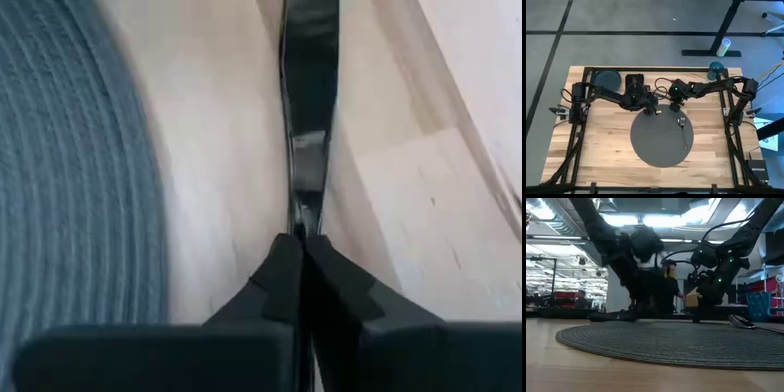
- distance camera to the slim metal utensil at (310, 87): 112 mm
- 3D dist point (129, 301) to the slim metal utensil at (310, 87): 86 mm
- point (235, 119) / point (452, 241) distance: 79 mm
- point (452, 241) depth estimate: 109 mm
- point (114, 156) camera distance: 114 mm
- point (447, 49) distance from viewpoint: 120 mm
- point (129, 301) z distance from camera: 106 mm
